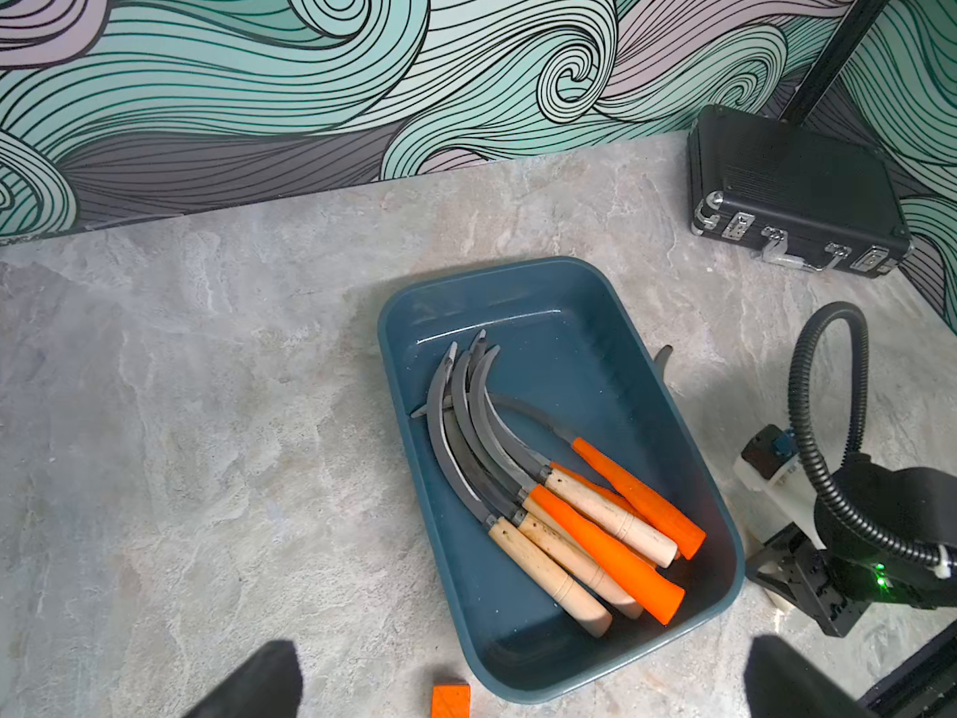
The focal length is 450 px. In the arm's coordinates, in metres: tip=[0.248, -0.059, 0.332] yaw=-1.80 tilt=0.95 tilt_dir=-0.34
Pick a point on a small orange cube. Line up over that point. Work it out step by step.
Small orange cube: pixel (451, 697)
Going straight down, the gripper lands at: (467, 643)
Error right in the image ≈ -0.009 m
Error up in the image ≈ -0.034 m
Image right, in the arm's axes = (cos(yaw), sin(yaw)) = (cos(-1.80), sin(-1.80)) = (-0.227, -0.974)
Image up, in the arm's axes = (-sin(yaw), cos(yaw)) = (0.974, -0.227)
Move = error right * image right + error up * image up = -0.009 * (-0.227, -0.974) + (-0.034) * (0.974, -0.227) = (-0.031, 0.016) m
New position = tip + move = (0.248, -0.059) + (-0.031, 0.016) = (0.217, -0.043) m
Length of the move = sqrt((-0.031)^2 + 0.016^2) = 0.035 m
Lined up already (within 0.02 m)? 0.035 >= 0.02, so no
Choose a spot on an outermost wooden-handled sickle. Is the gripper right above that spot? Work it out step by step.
Outermost wooden-handled sickle: pixel (541, 567)
Going straight down, the gripper lands at: (467, 643)
Error right in the image ≈ 0.065 m
Error up in the image ≈ 0.056 m
Image right, in the arm's axes = (cos(yaw), sin(yaw)) = (cos(-1.80), sin(-1.80)) = (-0.227, -0.974)
Image up, in the arm's axes = (-sin(yaw), cos(yaw)) = (0.974, -0.227)
Move = error right * image right + error up * image up = 0.065 * (-0.227, -0.974) + 0.056 * (0.974, -0.227) = (0.040, -0.076) m
New position = tip + move = (0.248, -0.059) + (0.040, -0.076) = (0.288, -0.135) m
Length of the move = sqrt(0.040^2 + (-0.076)^2) = 0.086 m
Lined up (within 0.02 m)? 0.086 >= 0.02, so no
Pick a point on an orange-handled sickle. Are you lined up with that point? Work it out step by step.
Orange-handled sickle: pixel (653, 506)
Going straight down, the gripper lands at: (467, 643)
Error right in the image ≈ 0.170 m
Error up in the image ≈ 0.107 m
Image right, in the arm's axes = (cos(yaw), sin(yaw)) = (cos(-1.80), sin(-1.80)) = (-0.227, -0.974)
Image up, in the arm's axes = (-sin(yaw), cos(yaw)) = (0.974, -0.227)
Move = error right * image right + error up * image up = 0.170 * (-0.227, -0.974) + 0.107 * (0.974, -0.227) = (0.066, -0.190) m
New position = tip + move = (0.248, -0.059) + (0.066, -0.190) = (0.314, -0.249) m
Length of the move = sqrt(0.066^2 + (-0.190)^2) = 0.201 m
Lined up (within 0.02 m)? 0.201 >= 0.02, so no
